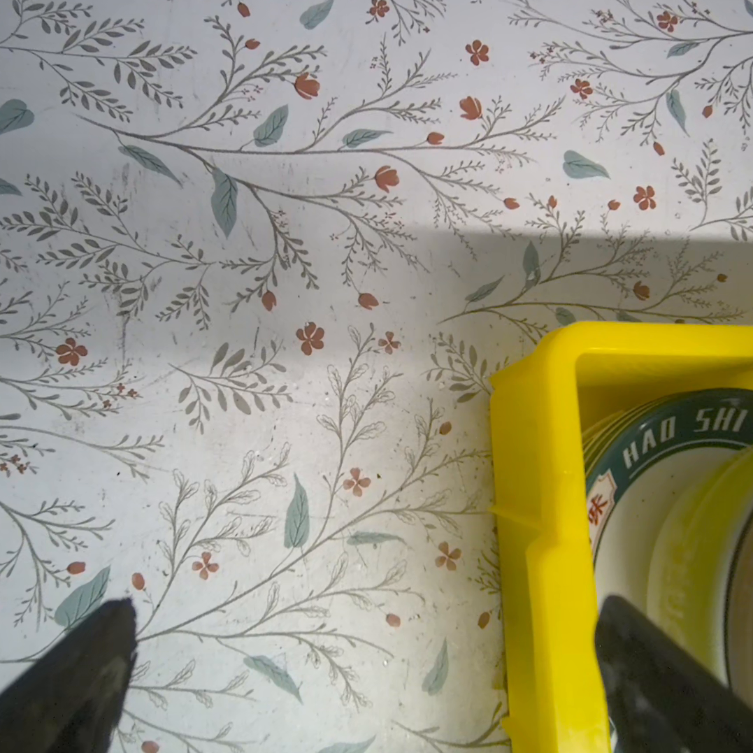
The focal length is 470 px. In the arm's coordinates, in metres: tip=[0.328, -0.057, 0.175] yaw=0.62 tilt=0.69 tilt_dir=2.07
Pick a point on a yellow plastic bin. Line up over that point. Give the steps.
Yellow plastic bin: pixel (546, 518)
Spot straight below the gripper: (324, 528)
Offset right in the image ~ 0.078 m
Offset up in the image ~ 0.012 m
Image right, in the arm's axes = (cos(yaw), sin(yaw)) = (cos(0.62), sin(0.62)) = (0.814, 0.581)
Image up, in the arm's axes = (-sin(yaw), cos(yaw)) = (-0.581, 0.814)
Move = offset right * image right + offset up * image up = 0.078 * (0.814, 0.581) + 0.012 * (-0.581, 0.814) = (0.057, 0.055) m
New position = tip + move = (0.328, -0.057) + (0.057, 0.055) = (0.385, -0.002) m
Distance to move = sqrt(0.057**2 + 0.055**2) = 0.079 m
Lined up before moving (within 0.02 m)? 0.079 >= 0.02, so no
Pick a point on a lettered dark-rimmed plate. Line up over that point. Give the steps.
Lettered dark-rimmed plate: pixel (707, 424)
Spot straight below the gripper: (324, 528)
Offset right in the image ~ 0.194 m
Offset up in the image ~ 0.048 m
Image right, in the arm's axes = (cos(yaw), sin(yaw)) = (cos(0.62), sin(0.62)) = (0.814, 0.581)
Image up, in the arm's axes = (-sin(yaw), cos(yaw)) = (-0.581, 0.814)
Move = offset right * image right + offset up * image up = 0.194 * (0.814, 0.581) + 0.048 * (-0.581, 0.814) = (0.130, 0.152) m
New position = tip + move = (0.328, -0.057) + (0.130, 0.152) = (0.458, 0.095) m
Distance to move = sqrt(0.130**2 + 0.152**2) = 0.200 m
Lined up before moving (within 0.02 m)? 0.200 >= 0.02, so no
